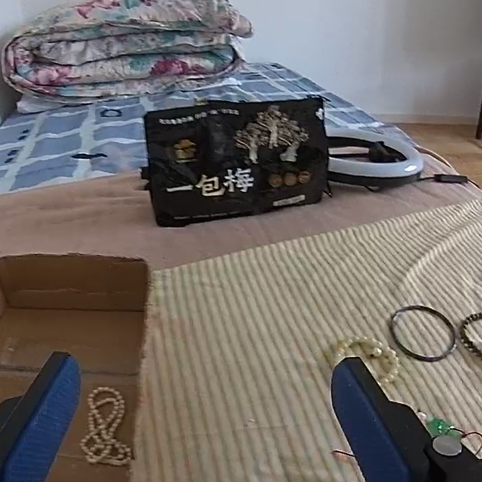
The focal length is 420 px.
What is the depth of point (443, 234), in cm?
47.8
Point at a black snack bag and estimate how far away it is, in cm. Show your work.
Pixel: (217, 157)
Opposite edges: (229, 101), (247, 215)
Apparent span = √((247 - 229)² + (215 - 101)²) = 115 px
Physical span ≈ 14.8 cm
Distance = focal length × physical span / apparent span = 420 × 14.8 / 115 = 54.1 cm
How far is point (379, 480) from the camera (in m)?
0.073
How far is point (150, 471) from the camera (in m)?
0.262
